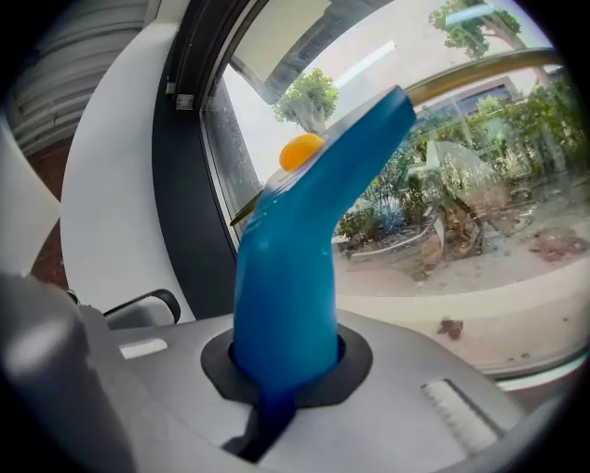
Query: Does the camera see the surface at (197,289) at a greater distance than the surface at (204,125)?
Result: no
Query: Quick one: depth of the surface at (173,163)? Tell me briefly.
Result: Depth: 210 mm.
Query: How far away from the viewer does the surface at (213,273) sit? Tell me briefly.
Result: Somewhere near 235 mm.
Query: What distance is the surface at (212,295) from the camera at? Tell me briefly.
Result: 227 mm or so.
Query: Can you tell how far the surface at (196,218) is from the camera? Tell me briefly.
Result: Looks like 231 mm.
Query: Give the depth of the surface at (205,143) relative to the camera. Tell me briefly.
Result: Approximately 255 mm.
Query: How far is the surface at (213,273) from the surface at (197,289)? Tell me briefly.
Result: Somewhere around 40 mm.
